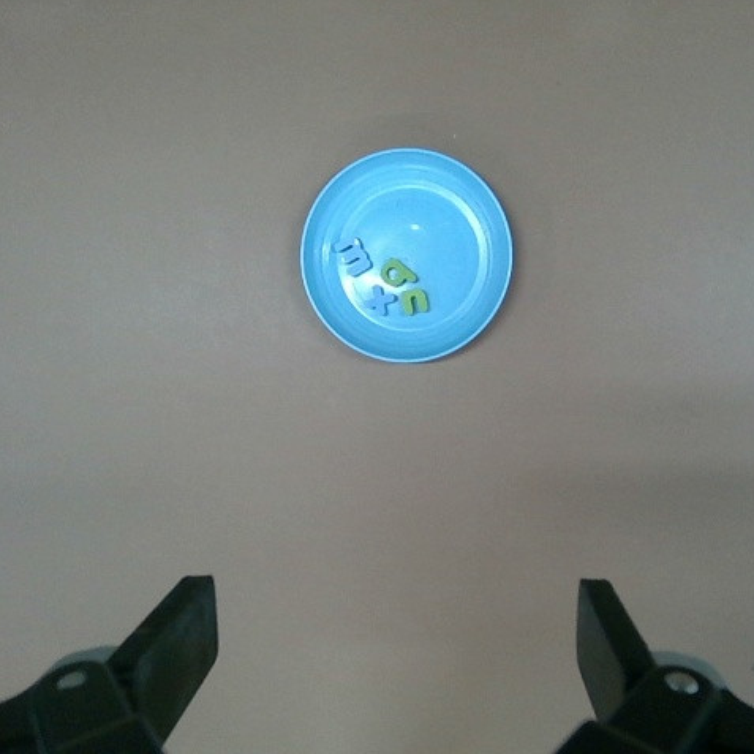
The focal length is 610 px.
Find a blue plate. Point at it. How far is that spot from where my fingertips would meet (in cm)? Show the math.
Where the fingertips would meet: pixel (396, 613), depth ≈ 16.4 cm
Blue plate: pixel (407, 252), depth ≈ 59.4 cm
Ahead = object depth - fingertip depth = 59.4 - 16.4 = 43.0 cm
Right of the fingertips ≈ -1.7 cm
Down from the fingertips ≈ -18.7 cm
Distance = sqrt(ahead^2 + right^2 + down^2) = sqrt(43.0^2 + (-1.7)^2 + (-18.7)^2) = 46.9 cm
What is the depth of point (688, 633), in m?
0.607
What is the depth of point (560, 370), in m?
0.598
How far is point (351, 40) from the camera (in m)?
0.588
